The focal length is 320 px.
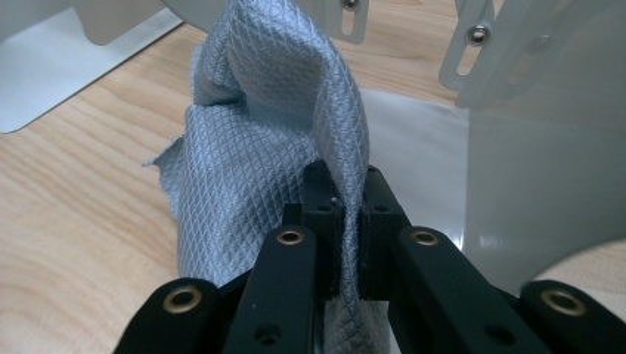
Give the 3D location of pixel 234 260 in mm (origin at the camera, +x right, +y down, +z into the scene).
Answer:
(-23, 25, 94)

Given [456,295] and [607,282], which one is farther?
[607,282]

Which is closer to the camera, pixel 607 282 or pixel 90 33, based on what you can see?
pixel 607 282

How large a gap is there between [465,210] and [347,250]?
0.089 metres

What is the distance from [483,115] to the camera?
6.88 inches

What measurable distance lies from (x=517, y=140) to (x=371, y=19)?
0.127 m

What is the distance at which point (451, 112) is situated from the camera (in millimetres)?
176

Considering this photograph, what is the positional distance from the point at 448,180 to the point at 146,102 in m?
0.169

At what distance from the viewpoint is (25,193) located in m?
0.152

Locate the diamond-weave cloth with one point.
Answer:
[272, 111]

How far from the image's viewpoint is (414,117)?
174 millimetres

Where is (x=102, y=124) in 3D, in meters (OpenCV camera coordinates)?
(-0.115, -0.029, 0.175)

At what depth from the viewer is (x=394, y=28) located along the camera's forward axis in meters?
0.219

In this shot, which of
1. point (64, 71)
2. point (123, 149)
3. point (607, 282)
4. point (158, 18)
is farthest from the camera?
point (158, 18)

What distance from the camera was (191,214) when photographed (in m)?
0.100

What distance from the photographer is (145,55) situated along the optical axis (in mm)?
207

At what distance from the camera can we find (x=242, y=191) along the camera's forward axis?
0.332 ft

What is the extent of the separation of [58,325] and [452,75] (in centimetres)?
22.5
